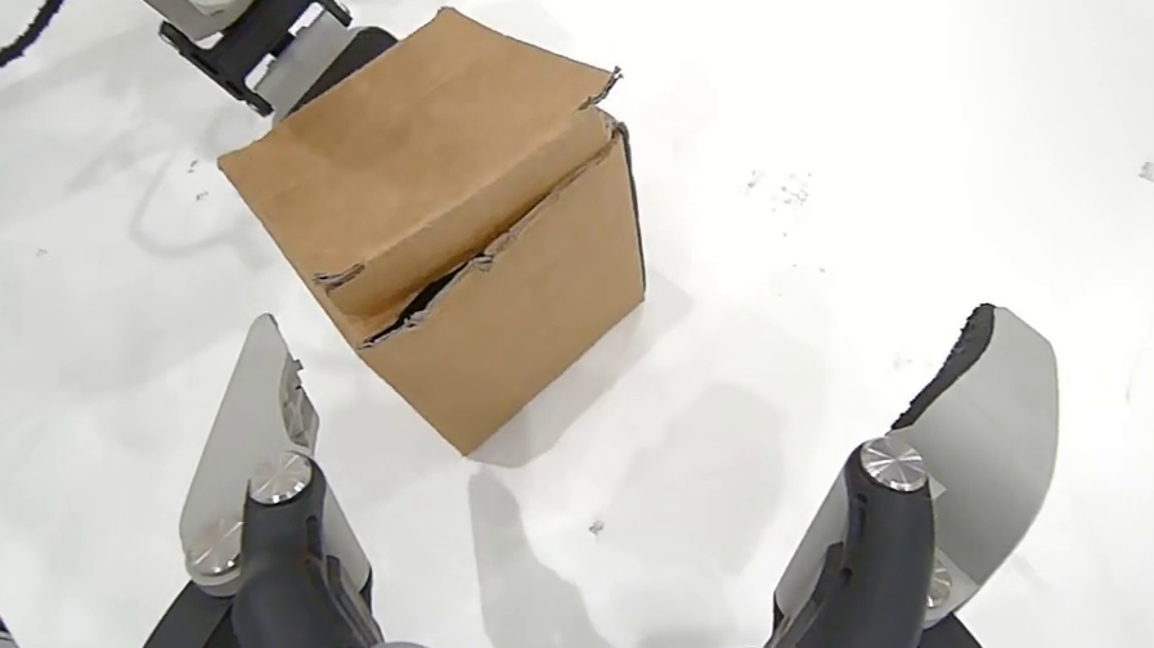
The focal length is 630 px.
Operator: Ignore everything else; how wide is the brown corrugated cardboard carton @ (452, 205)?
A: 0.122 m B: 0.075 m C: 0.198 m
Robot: B
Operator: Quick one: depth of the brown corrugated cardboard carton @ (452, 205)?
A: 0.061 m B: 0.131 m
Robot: B
